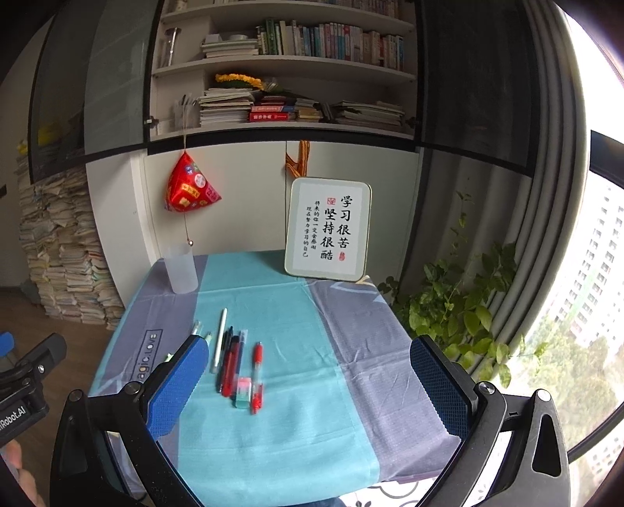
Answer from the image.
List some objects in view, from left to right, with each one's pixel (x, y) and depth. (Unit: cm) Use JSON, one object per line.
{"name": "translucent plastic cup", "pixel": [179, 261], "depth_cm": 45.8}
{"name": "paper stack", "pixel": [217, 105], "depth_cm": 65.8}
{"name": "red pen", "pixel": [230, 365], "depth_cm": 34.1}
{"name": "book", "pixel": [254, 117], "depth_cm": 67.9}
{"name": "red pen", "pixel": [257, 387], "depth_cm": 31.6}
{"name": "book", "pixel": [276, 108], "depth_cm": 67.6}
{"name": "paper stack", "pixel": [380, 115], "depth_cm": 82.3}

